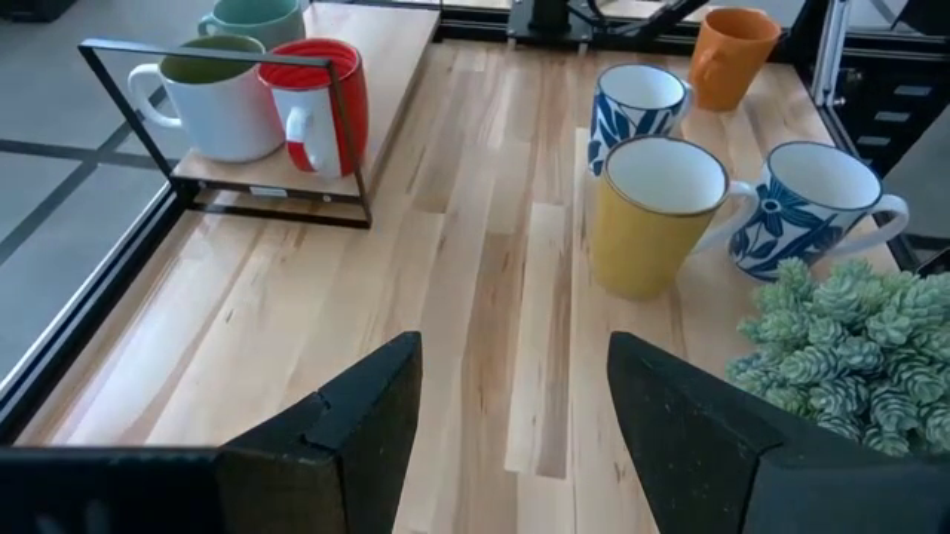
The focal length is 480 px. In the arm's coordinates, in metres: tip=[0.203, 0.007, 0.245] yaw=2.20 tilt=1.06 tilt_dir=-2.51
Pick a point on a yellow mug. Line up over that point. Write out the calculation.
Yellow mug: pixel (664, 186)
Spot straight below the gripper: below the image
Error right in the image: about 0.146 m
Error up in the image: about 0.260 m
Image right, in the arm's axes = (cos(yaw), sin(yaw)) = (cos(2.20), sin(2.20)) = (-0.589, 0.808)
Image up, in the arm's axes = (-sin(yaw), cos(yaw)) = (-0.808, -0.589)
Move = error right * image right + error up * image up = 0.146 * (-0.589, 0.808) + 0.260 * (-0.808, -0.589) = (-0.296, -0.035) m
New position = tip + move = (0.203, 0.007) + (-0.296, -0.035) = (-0.093, -0.028) m
Distance to move = sqrt((-0.296)^2 + (-0.035)^2) = 0.298 m
Lined up already (within 0.02 m)? 0.298 >= 0.02, so no
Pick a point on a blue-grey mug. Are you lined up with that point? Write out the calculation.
Blue-grey mug: pixel (790, 232)
Spot straight below the gripper: below the image
Error right in the image: about 0.244 m
Error up in the image: about 0.220 m
Image right, in the arm's axes = (cos(yaw), sin(yaw)) = (cos(2.20), sin(2.20)) = (-0.589, 0.808)
Image up, in the arm's axes = (-sin(yaw), cos(yaw)) = (-0.808, -0.589)
Move = error right * image right + error up * image up = 0.244 * (-0.589, 0.808) + 0.220 * (-0.808, -0.589) = (-0.321, 0.068) m
New position = tip + move = (0.203, 0.007) + (-0.321, 0.068) = (-0.118, 0.075) m
Distance to move = sqrt((-0.321)^2 + 0.068^2) = 0.328 m
Lined up (within 0.02 m)? 0.328 >= 0.02, so no
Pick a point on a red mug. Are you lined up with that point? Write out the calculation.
Red mug: pixel (305, 98)
Spot straight below the gripper: below the image
Error right in the image: about -0.146 m
Error up in the image: about 0.292 m
Image right, in the arm's axes = (cos(yaw), sin(yaw)) = (cos(2.20), sin(2.20)) = (-0.589, 0.808)
Image up, in the arm's axes = (-sin(yaw), cos(yaw)) = (-0.808, -0.589)
Move = error right * image right + error up * image up = -0.146 * (-0.589, 0.808) + 0.292 * (-0.808, -0.589) = (-0.150, -0.290) m
New position = tip + move = (0.203, 0.007) + (-0.150, -0.290) = (0.053, -0.283) m
Distance to move = sqrt((-0.150)^2 + (-0.290)^2) = 0.326 m
Lined up (within 0.02 m)? 0.326 >= 0.02, so no
